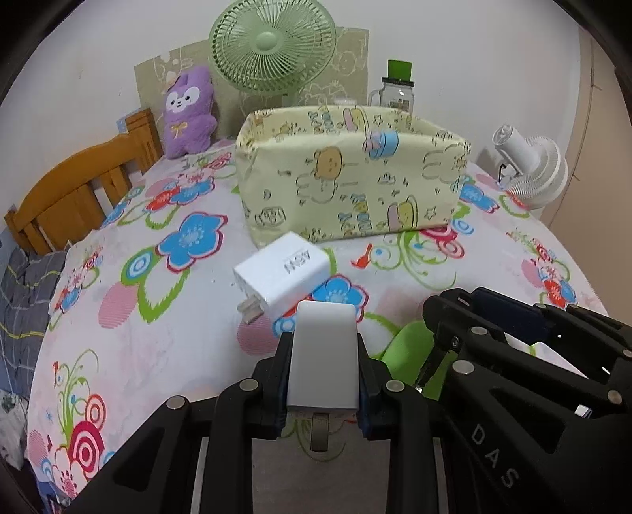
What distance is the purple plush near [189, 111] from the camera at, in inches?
14.9 in
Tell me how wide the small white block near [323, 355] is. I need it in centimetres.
2.5 cm
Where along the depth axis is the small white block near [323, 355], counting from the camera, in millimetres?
88 mm
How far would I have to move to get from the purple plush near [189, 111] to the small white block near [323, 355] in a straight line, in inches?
21.9 in
